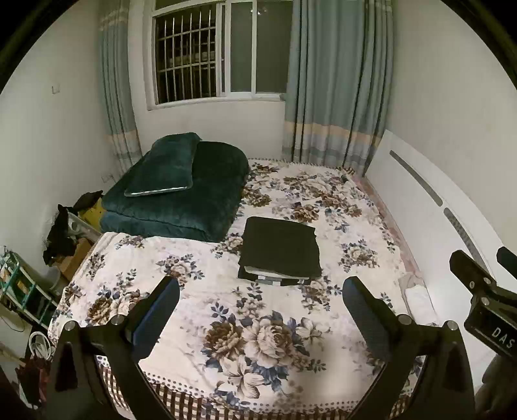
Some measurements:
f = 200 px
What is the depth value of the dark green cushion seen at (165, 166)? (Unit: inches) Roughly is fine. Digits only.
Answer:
38
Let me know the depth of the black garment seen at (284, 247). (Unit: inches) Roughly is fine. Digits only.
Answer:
29
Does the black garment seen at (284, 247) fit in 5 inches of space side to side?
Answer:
nope
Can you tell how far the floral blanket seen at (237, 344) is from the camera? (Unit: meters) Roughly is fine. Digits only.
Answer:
0.55
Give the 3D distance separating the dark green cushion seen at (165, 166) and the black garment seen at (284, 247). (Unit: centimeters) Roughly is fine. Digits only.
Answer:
76
